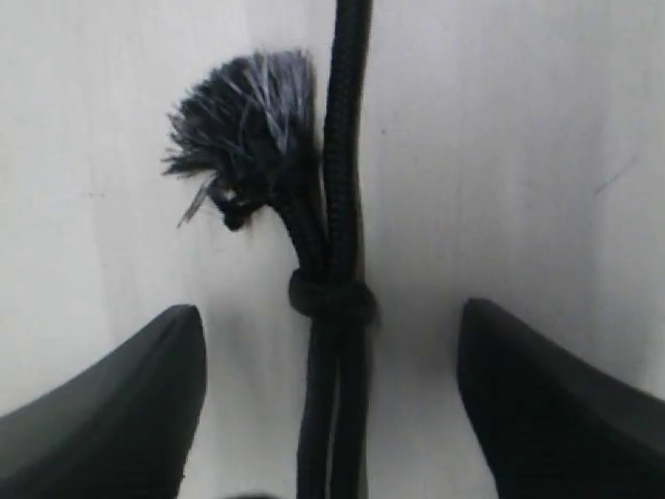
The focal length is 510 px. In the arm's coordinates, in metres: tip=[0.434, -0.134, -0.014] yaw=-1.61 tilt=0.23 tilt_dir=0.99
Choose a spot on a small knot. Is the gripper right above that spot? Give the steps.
Small knot: pixel (330, 296)
Where the gripper would land: (343, 348)
Offset right in the picture ~ -0.003 m
Offset up in the picture ~ 0.015 m
Picture right, in the arm's axes = (cos(yaw), sin(yaw)) = (cos(-1.61), sin(-1.61)) = (-0.039, -0.999)
Picture up, in the arm's axes = (-sin(yaw), cos(yaw)) = (0.999, -0.039)
Move = offset right * picture right + offset up * picture up = -0.003 * (-0.039, -0.999) + 0.015 * (0.999, -0.039) = (0.015, 0.002) m
Goal = tip + move = (0.434, -0.134) + (0.015, 0.002) = (0.449, -0.132) m
Length of the move = sqrt(0.015**2 + 0.002**2) = 0.015 m
Lined up (within 0.02 m)? 0.015 < 0.02, so yes
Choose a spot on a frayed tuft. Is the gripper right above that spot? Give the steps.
Frayed tuft: pixel (244, 124)
Where the gripper would land: (343, 348)
Offset right in the picture ~ -0.023 m
Offset up in the picture ~ 0.054 m
Picture right, in the arm's axes = (cos(yaw), sin(yaw)) = (cos(-1.61), sin(-1.61)) = (-0.039, -0.999)
Picture up, in the arm's axes = (-sin(yaw), cos(yaw)) = (0.999, -0.039)
Move = offset right * picture right + offset up * picture up = -0.023 * (-0.039, -0.999) + 0.054 * (0.999, -0.039) = (0.055, 0.021) m
Goal = tip + move = (0.434, -0.134) + (0.055, 0.021) = (0.489, -0.113) m
Length of the move = sqrt(0.055**2 + 0.021**2) = 0.059 m
Lined up (within 0.02 m)? 0.059 >= 0.02, so no
